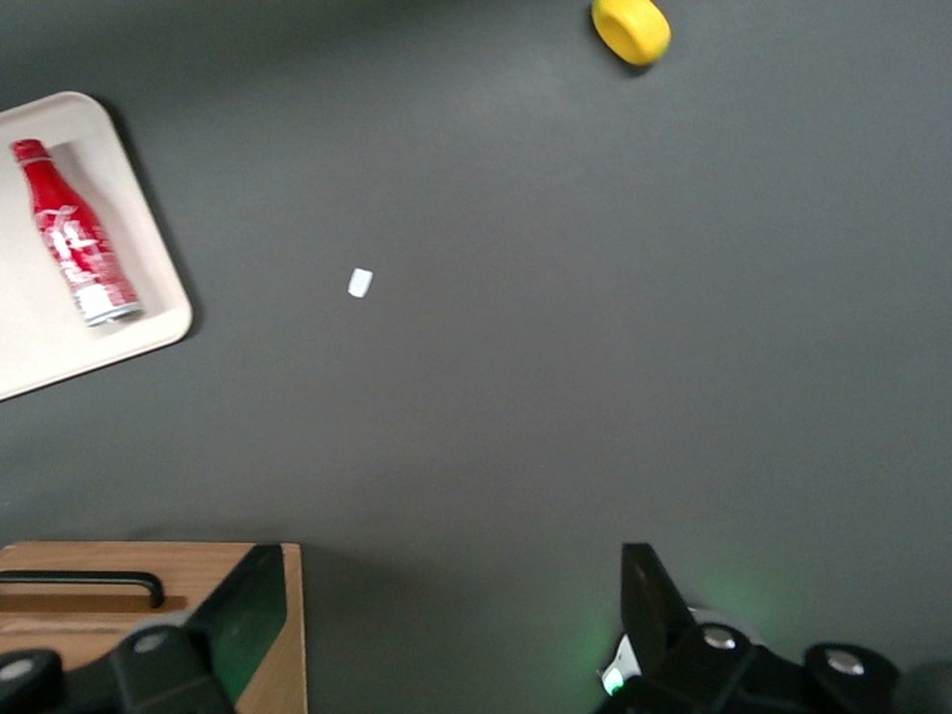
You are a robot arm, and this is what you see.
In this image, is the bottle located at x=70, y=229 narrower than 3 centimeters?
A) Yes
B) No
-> B
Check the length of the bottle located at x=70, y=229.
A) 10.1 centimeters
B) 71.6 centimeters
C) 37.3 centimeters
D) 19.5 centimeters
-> D
